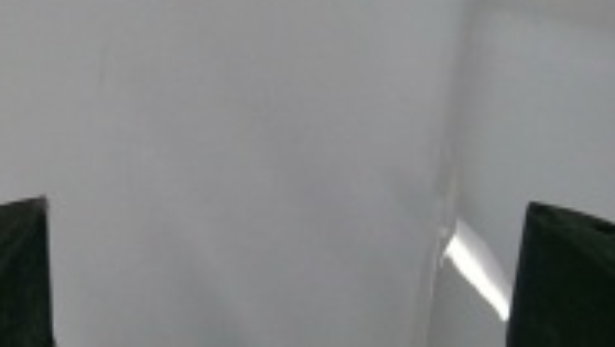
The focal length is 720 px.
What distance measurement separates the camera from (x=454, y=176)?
0.221 m

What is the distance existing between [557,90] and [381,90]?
55 mm

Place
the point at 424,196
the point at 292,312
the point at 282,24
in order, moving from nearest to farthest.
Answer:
the point at 292,312, the point at 424,196, the point at 282,24

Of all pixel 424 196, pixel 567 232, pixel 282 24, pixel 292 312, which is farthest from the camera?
pixel 282 24

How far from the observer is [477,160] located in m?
0.224

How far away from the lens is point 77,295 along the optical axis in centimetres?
19.4

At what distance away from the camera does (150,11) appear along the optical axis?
0.244m

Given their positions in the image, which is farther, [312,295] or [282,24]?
[282,24]

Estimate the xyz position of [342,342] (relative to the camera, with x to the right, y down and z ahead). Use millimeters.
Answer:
(9, 45, 194)

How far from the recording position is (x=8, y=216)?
86mm

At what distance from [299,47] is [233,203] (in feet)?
0.199

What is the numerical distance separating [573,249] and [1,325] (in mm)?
67

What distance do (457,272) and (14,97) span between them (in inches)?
5.78

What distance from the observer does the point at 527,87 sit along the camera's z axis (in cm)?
23.8

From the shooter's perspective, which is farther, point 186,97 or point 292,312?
point 186,97

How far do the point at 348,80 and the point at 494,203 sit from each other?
59 millimetres

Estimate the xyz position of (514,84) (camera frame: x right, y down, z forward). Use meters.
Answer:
(0.064, -0.028, 0.239)

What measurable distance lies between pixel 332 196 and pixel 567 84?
0.086 meters

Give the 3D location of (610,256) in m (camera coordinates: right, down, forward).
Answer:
(0.034, 0.009, 0.087)

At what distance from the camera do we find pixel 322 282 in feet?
0.661

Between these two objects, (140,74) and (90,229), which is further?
(140,74)

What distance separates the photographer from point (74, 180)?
0.692 ft

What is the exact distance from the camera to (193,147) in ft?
0.719
